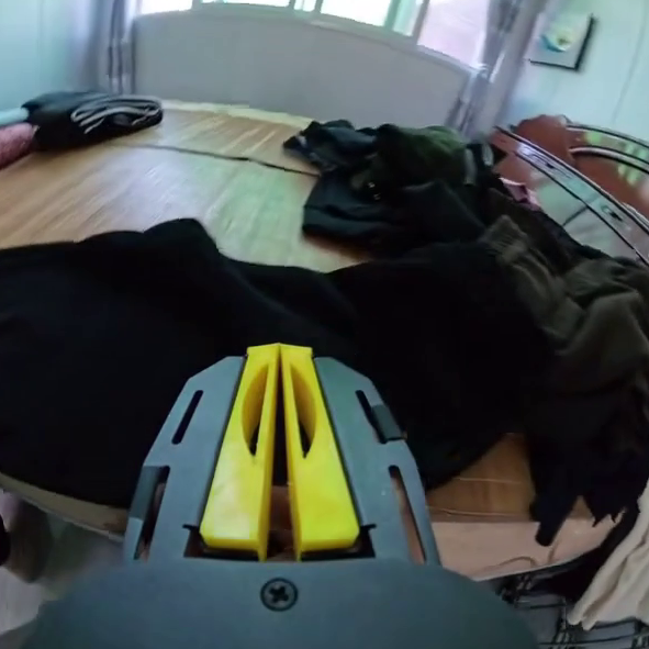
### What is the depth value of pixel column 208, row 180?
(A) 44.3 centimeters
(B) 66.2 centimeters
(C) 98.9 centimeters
(C)

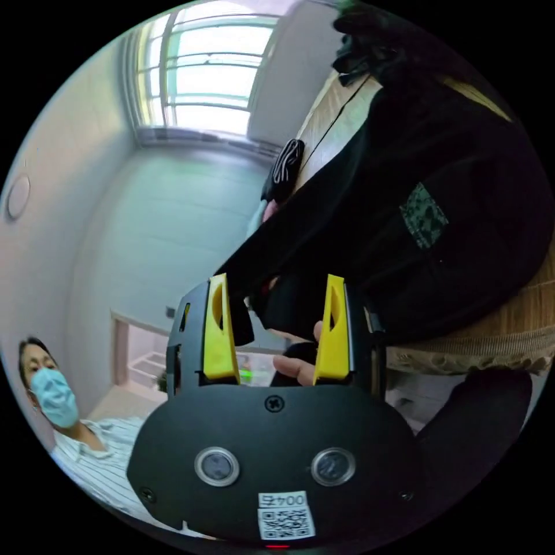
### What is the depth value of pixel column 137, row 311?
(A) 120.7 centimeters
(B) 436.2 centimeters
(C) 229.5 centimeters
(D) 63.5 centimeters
(C)

